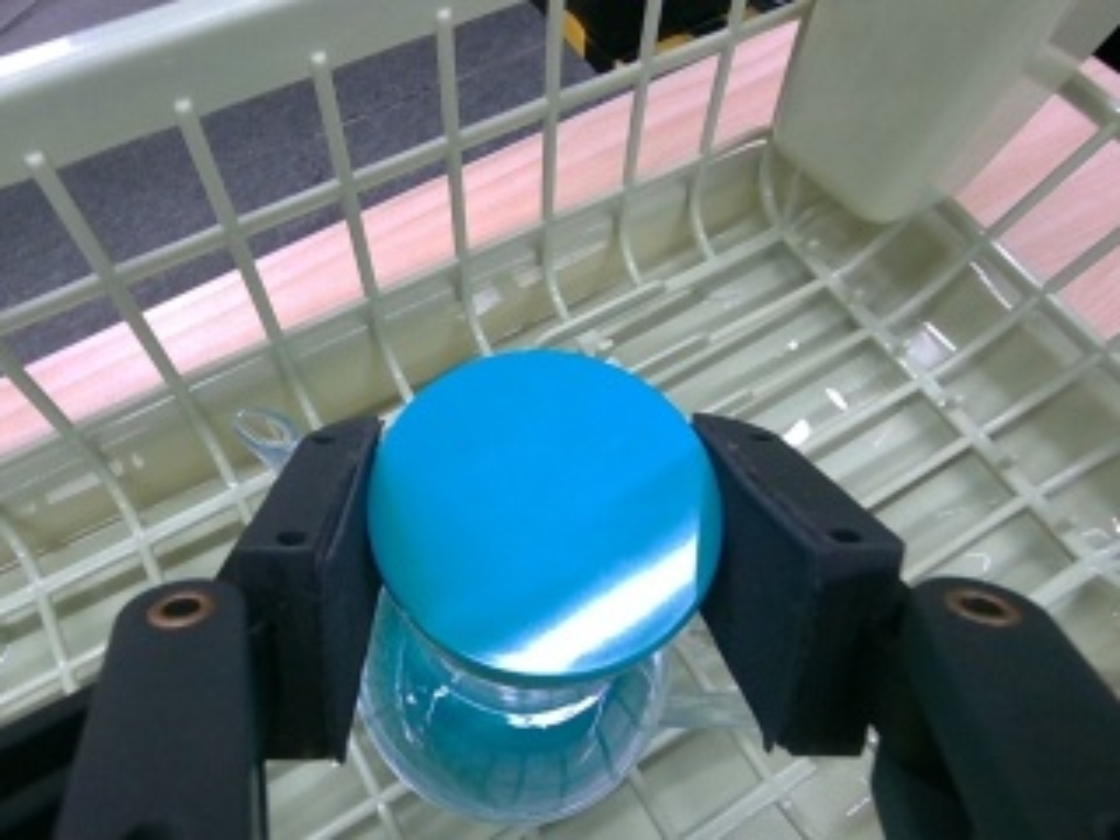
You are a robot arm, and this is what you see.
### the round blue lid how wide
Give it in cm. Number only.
3.6

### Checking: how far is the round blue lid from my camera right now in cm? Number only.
7.7

